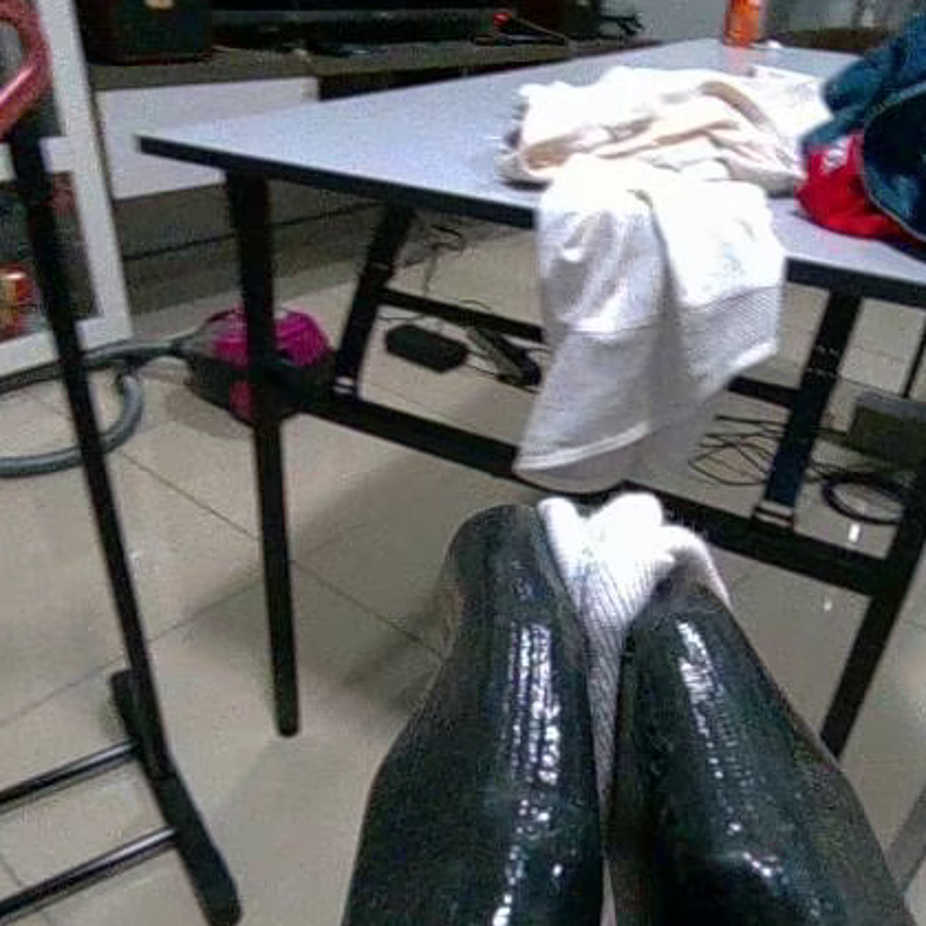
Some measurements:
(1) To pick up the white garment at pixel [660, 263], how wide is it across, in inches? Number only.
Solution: 6.1
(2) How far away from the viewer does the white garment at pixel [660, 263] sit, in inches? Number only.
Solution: 21.7
